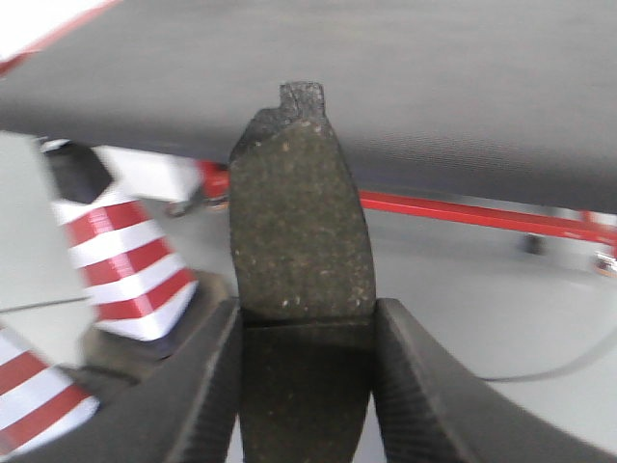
Taking 4 cm as the threshold, is pixel (532,425) beyond it from the camera? (yes/no)
Yes.
How far away from the viewer does pixel (100,288) sit? A rough figure will do.
Approximately 121 cm.
What distance separates pixel (18,51) from the camera? A rough figure will do.
Approximately 99 cm.
